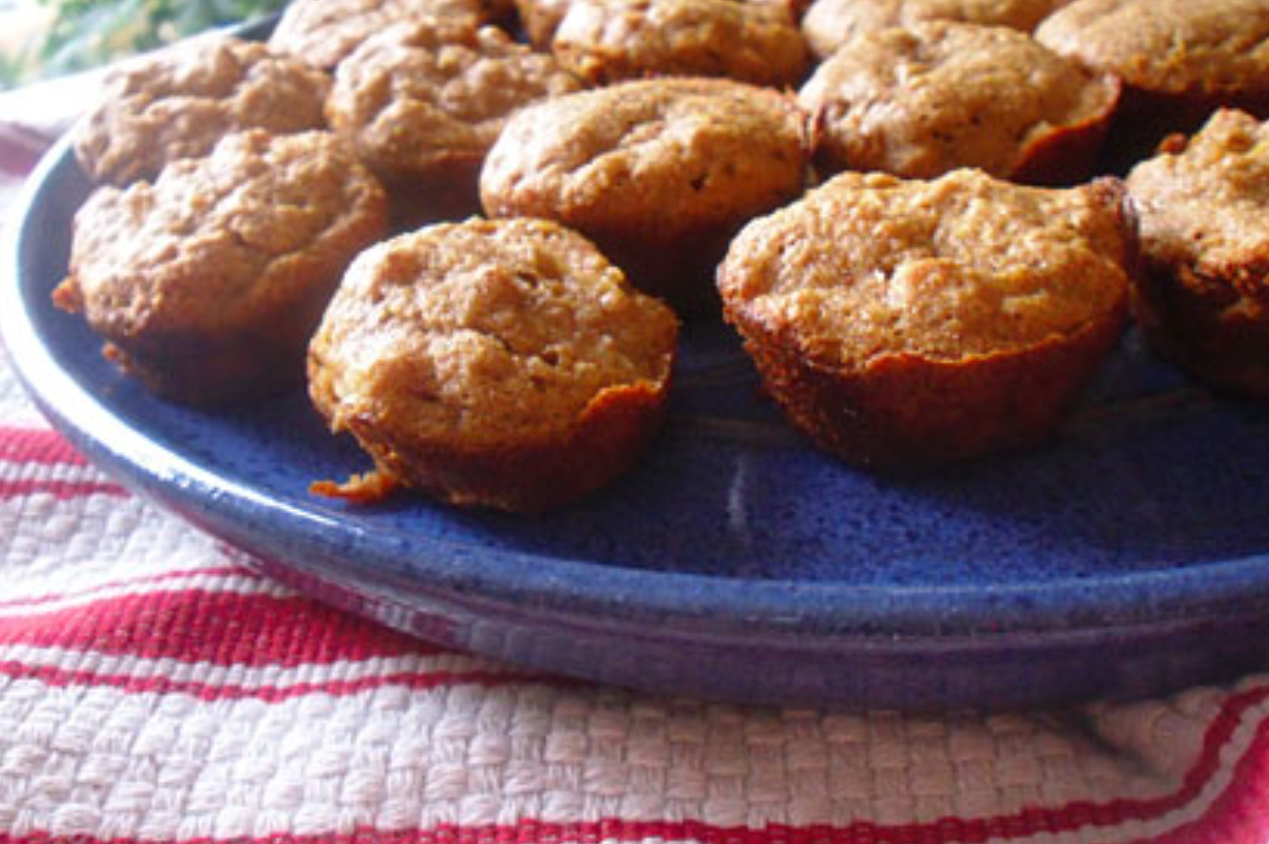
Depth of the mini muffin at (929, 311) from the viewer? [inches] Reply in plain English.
The mini muffin at (929, 311) appears at a camera distance of 10.4 inches.
